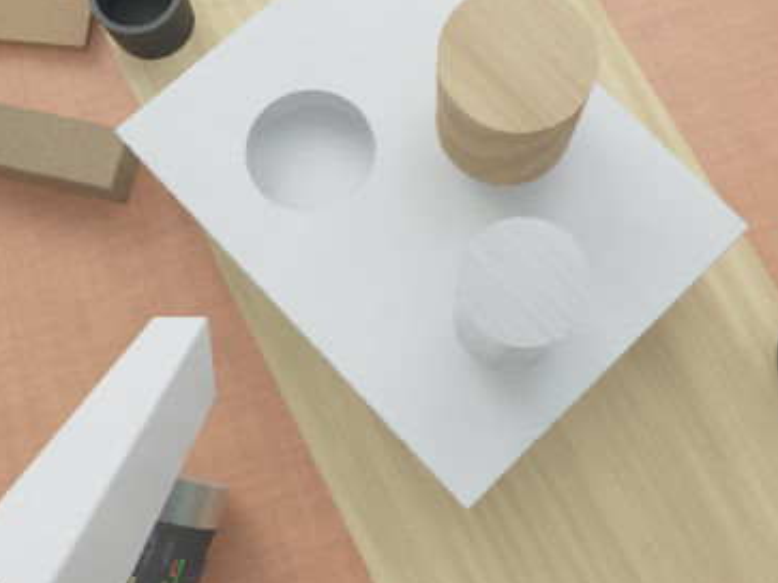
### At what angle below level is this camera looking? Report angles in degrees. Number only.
79

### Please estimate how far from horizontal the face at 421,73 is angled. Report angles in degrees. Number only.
0

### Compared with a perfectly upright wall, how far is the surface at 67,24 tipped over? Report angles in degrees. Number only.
90

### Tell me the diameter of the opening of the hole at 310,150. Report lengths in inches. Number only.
1.8

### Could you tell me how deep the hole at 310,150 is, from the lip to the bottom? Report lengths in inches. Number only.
0.6

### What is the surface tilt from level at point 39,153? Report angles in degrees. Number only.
0

